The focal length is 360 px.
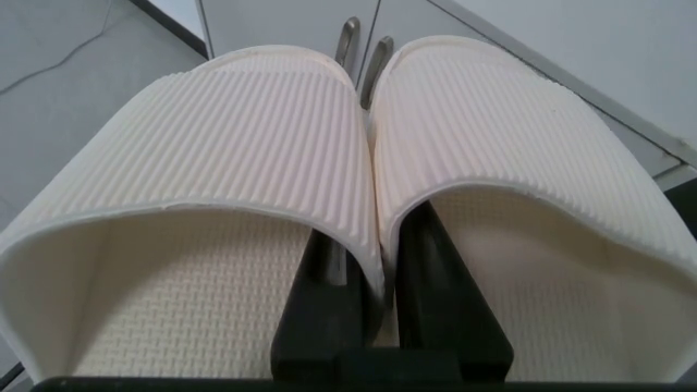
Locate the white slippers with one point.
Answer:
(361, 185)

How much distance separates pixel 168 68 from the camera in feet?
3.329
